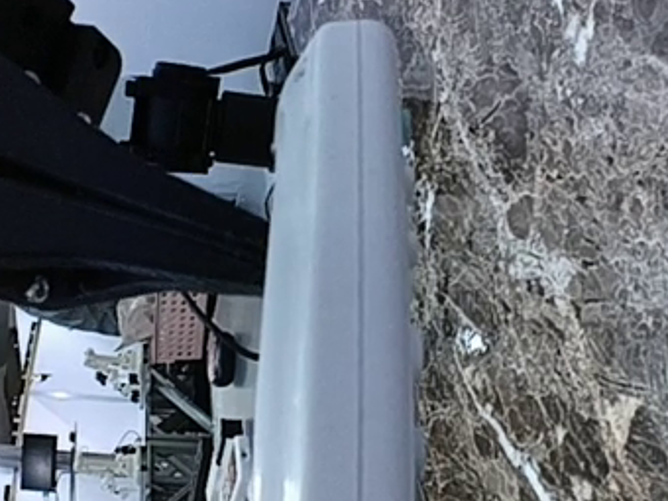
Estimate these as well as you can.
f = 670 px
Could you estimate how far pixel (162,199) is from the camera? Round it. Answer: 0.11 meters
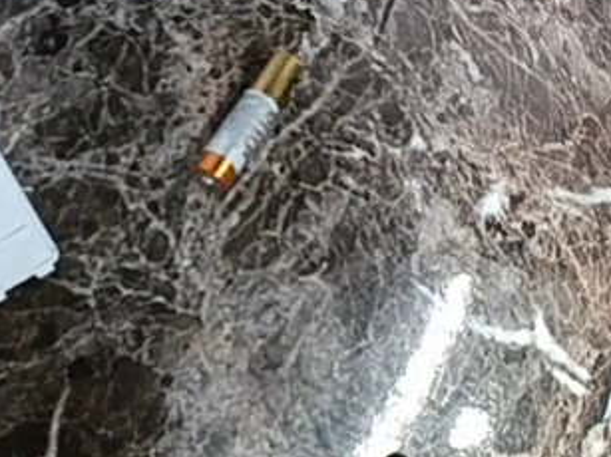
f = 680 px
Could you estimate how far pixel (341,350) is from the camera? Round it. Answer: 0.18 meters
